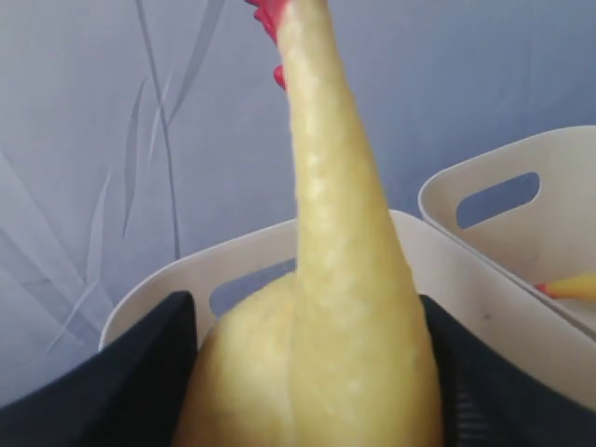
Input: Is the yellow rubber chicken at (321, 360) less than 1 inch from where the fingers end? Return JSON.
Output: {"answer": false}
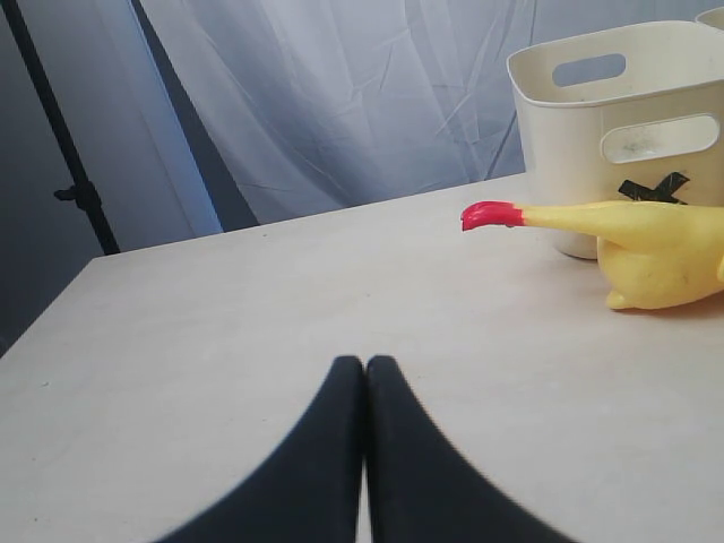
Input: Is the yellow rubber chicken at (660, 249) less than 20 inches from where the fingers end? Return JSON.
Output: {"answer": true}
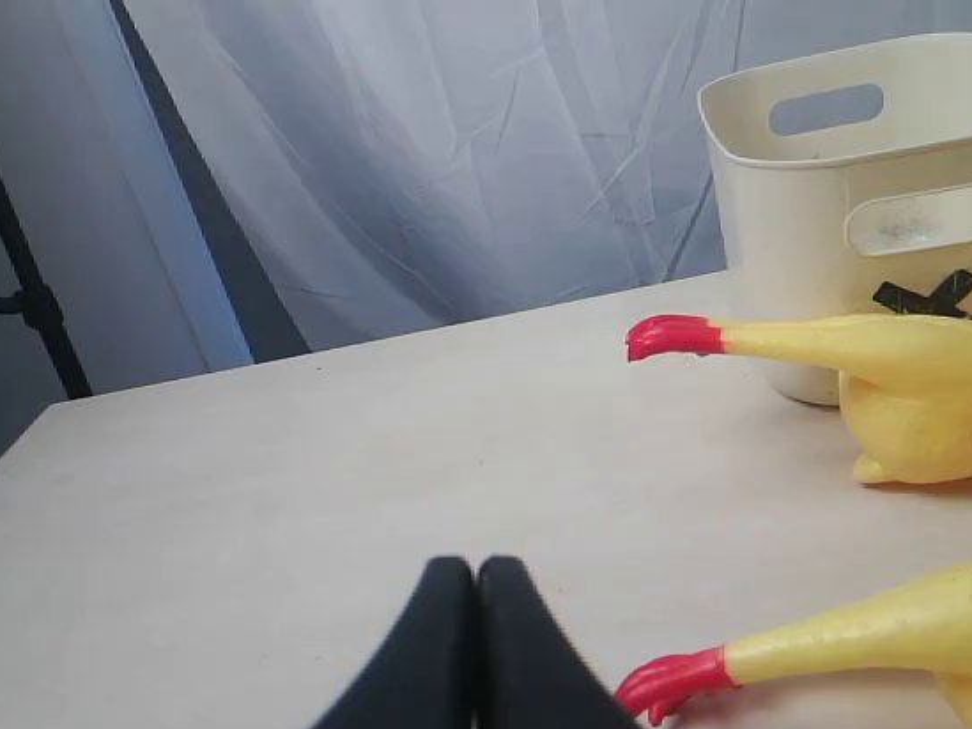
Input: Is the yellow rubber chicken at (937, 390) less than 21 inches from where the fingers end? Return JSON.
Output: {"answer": true}
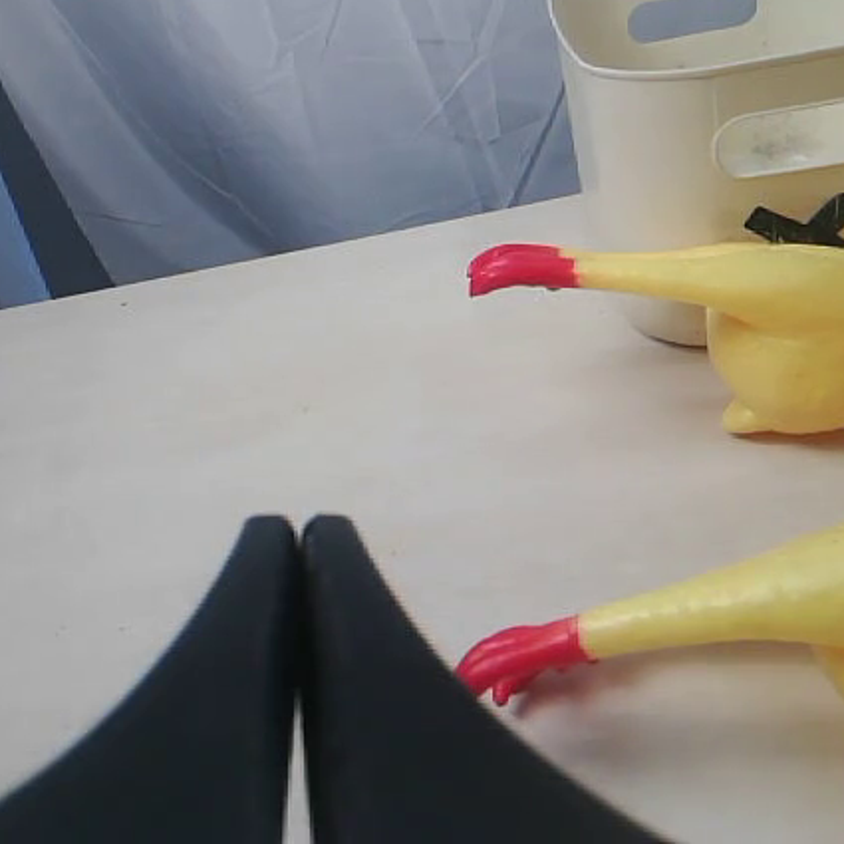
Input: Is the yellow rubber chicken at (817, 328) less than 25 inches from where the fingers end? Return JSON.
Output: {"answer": true}
